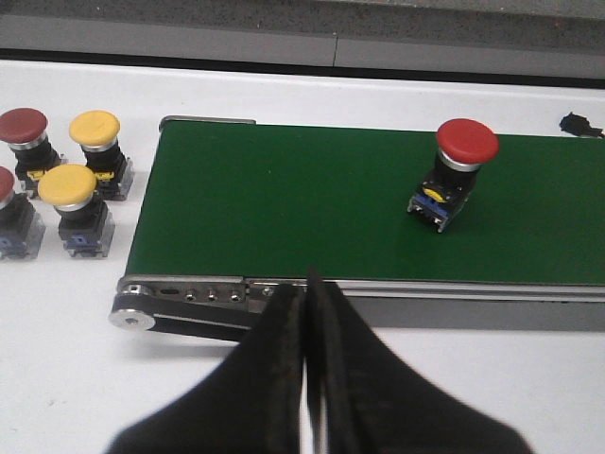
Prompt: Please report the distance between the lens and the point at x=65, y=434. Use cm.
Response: Its depth is about 30.3 cm.

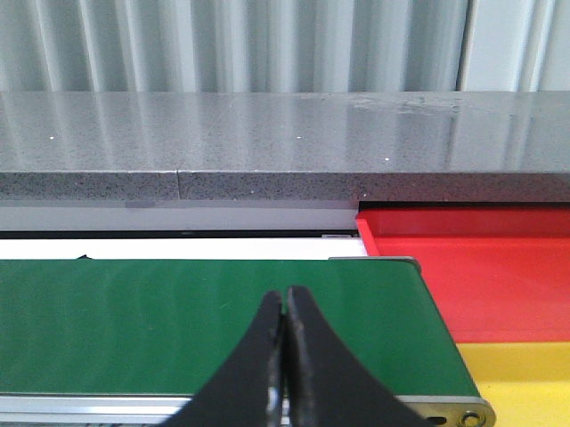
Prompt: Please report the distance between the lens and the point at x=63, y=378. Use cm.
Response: Its depth is about 26.1 cm.

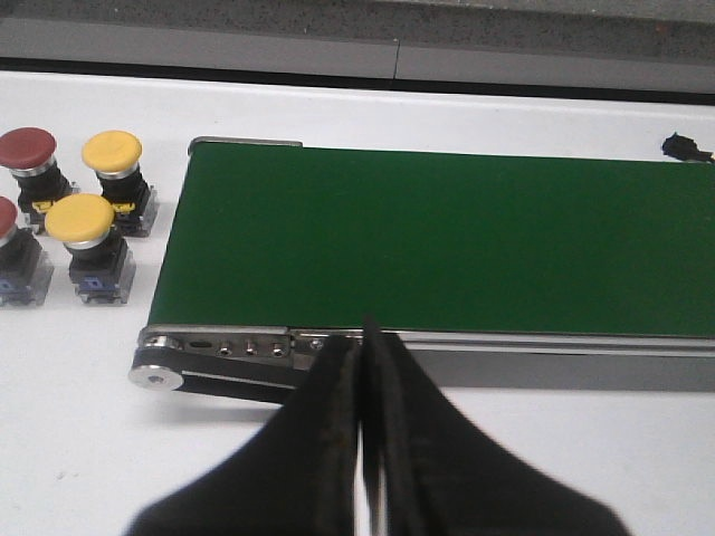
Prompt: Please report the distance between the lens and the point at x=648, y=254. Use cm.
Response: Its depth is about 36.1 cm.

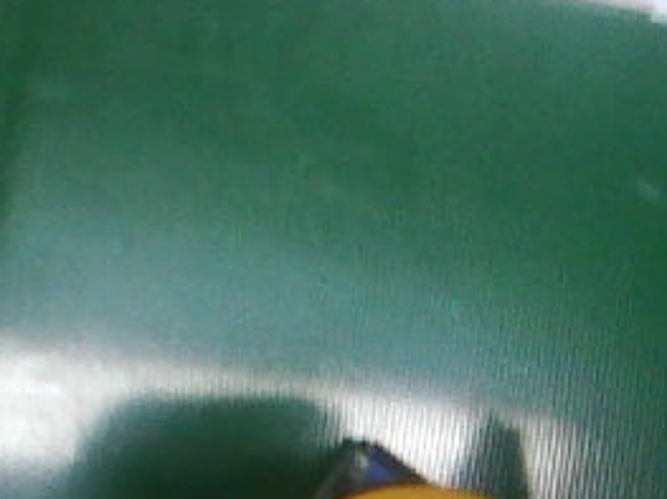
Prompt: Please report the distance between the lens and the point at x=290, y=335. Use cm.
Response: Its depth is about 20.4 cm.

